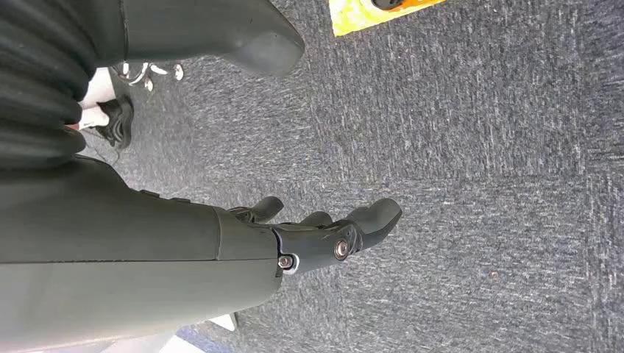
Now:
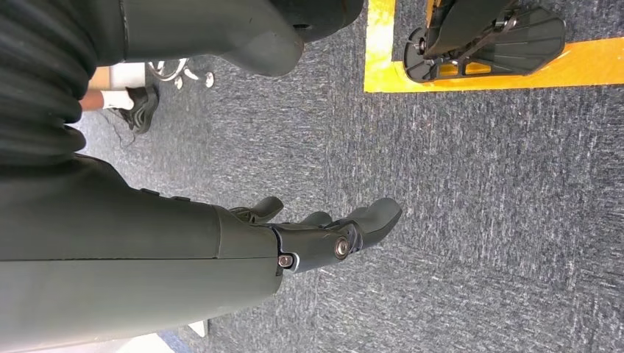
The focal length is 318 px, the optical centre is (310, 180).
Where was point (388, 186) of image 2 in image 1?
[380, 125]
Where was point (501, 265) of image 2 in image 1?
[508, 169]
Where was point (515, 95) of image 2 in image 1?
out of view
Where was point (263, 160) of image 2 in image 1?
[251, 137]
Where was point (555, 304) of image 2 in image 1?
[569, 192]
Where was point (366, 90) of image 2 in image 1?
[336, 34]
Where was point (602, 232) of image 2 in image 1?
[601, 106]
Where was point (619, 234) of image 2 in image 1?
[618, 103]
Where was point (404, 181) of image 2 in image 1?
[395, 115]
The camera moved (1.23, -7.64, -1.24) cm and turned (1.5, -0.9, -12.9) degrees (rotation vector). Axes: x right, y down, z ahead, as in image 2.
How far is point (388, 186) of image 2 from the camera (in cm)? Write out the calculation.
Same point in image 1: (380, 125)
Lens distortion: small
Without the rotation = (380, 125) rotated by (-1.5, 0.9, 12.9) degrees = (395, 151)
Parallax in y = 151 − 186 = -35 px
Pixels from centre = 151 − 180 = -29 px
Depth = (focal length × move down − pixels from centre × move ahead) ÷ parallax = (318 × (-7.64) − (-29) × (-1.24)) ÷ (-35) = (-2429.52 − 35.96) ÷ (-35) = -2465.48 ÷ (-35) = 70.4 cm
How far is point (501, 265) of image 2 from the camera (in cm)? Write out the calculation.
Same point in image 1: (508, 169)
Lens distortion: small
Without the rotation = (508, 169) rotated by (-1.5, 0.9, 12.9) degrees = (512, 223)
Parallax in y = 223 − 265 = -42 px
Pixels from centre = 223 − 180 = 43 px
Depth = (focal length × move down − pixels from centre × move ahead) ÷ parallax = (318 × (-7.64) − 43 × (-1.24)) ÷ (-42) = (-2429.52 − (-53.32)) ÷ (-42) = -2376.2 ÷ (-42) = 56.6 cm
